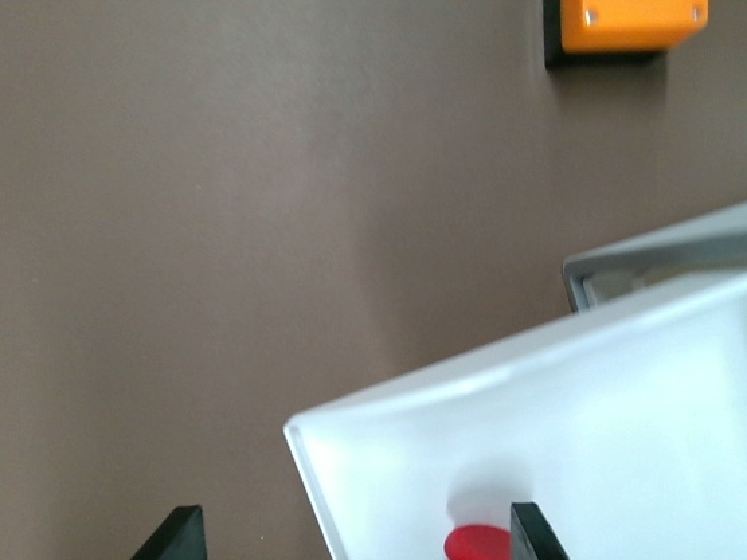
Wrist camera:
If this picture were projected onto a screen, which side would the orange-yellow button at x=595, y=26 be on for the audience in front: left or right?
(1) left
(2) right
(2) right
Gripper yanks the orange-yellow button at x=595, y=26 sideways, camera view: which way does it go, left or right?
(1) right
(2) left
(2) left
